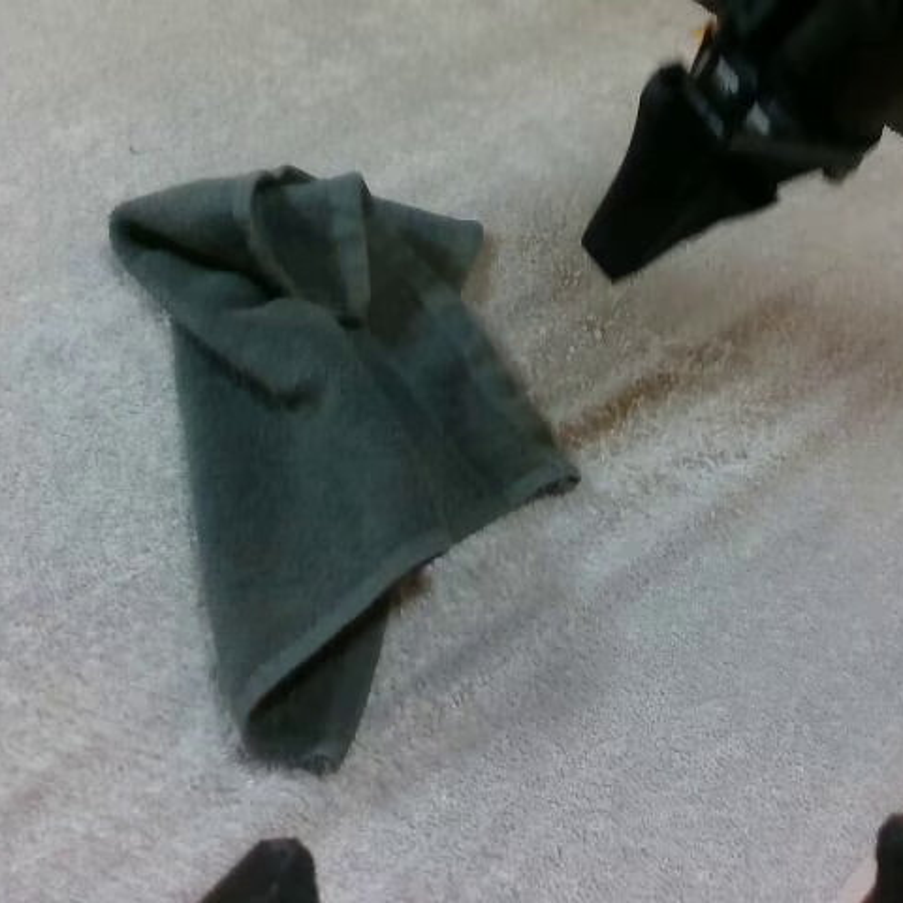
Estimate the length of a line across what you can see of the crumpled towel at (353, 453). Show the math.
True size ≈ 14.7 cm
Edge pixels: (191, 493), (536, 409)
Size in the image = √((536 - 191)² + (493 - 409)²) = 355 px
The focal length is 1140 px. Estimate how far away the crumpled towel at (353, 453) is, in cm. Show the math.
Distance from the camera = focal length × true size / size in the image = 1140 × 14.7 / 355 = 47.2 cm
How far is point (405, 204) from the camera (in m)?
0.56
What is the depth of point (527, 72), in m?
0.64
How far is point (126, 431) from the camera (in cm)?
45.4
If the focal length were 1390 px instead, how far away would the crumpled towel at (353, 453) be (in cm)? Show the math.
Distance from the camera = focal length × true size / size in the image = 1390 × 14.7 / 355 = 57.6 cm
